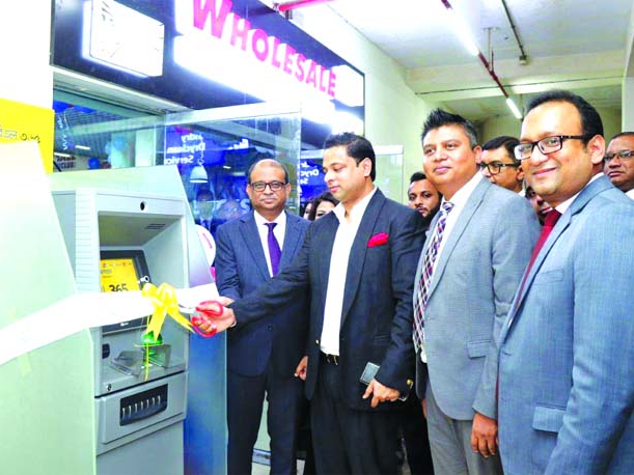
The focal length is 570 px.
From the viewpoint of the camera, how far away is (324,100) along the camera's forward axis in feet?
20.2

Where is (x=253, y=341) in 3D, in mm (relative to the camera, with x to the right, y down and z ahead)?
(-296, 487, 2663)

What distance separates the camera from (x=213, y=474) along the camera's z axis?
2383 mm

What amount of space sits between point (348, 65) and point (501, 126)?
7905mm

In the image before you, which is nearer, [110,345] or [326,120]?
[110,345]

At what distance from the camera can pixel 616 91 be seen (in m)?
11.0

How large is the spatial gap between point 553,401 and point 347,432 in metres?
1.03

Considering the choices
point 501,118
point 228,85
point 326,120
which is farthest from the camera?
point 501,118

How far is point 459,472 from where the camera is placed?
1.99 meters

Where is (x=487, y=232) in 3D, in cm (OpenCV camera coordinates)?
(55, -2, 187)

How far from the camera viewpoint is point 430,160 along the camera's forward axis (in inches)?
84.5

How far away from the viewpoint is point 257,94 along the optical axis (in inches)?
191

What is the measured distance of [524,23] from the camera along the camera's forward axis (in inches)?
281

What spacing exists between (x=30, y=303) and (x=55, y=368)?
17 centimetres

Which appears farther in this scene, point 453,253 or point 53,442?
point 453,253

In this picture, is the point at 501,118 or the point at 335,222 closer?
the point at 335,222

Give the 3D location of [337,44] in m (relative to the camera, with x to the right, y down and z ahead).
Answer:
(0.24, -2.20, 6.52)

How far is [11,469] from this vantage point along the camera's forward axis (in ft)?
4.52

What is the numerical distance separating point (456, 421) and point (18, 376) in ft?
4.39

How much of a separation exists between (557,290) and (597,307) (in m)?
0.13

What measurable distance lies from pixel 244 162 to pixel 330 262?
1.83 m

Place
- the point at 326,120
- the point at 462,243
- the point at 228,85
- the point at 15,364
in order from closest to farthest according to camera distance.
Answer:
the point at 15,364
the point at 462,243
the point at 228,85
the point at 326,120

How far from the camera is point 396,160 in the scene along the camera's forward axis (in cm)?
654
